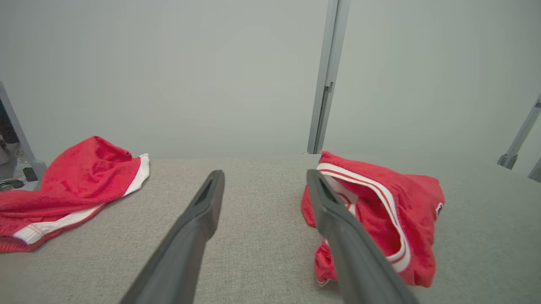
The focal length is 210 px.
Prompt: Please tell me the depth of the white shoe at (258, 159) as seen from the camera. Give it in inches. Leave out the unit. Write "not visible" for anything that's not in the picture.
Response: not visible

Prompt: Locate any garment with one point. Write "not visible" for anything that's not in the picture.
Response: (380, 211)

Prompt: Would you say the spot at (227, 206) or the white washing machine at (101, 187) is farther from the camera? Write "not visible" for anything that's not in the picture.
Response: not visible

Prompt: Need depth of the spot at (317, 200) from the camera. Give it in inches. Leave out the unit.
Response: 3

Prompt: Now find how far the spot at (75, 262) is from the spot at (367, 46). Give it in inches. Leave out the unit.
Response: 33

